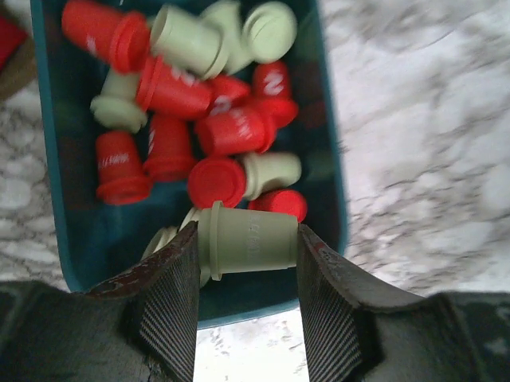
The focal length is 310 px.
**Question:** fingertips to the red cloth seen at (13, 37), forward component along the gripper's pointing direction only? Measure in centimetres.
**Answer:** Around 12.7 cm forward.

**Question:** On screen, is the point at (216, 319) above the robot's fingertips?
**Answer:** No.

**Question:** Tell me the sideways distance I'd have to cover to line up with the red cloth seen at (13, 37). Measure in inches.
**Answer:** 6.0 in left, approximately.

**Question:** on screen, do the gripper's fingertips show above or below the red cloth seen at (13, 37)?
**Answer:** The gripper's fingertips appear below the red cloth seen at (13, 37) in the image.

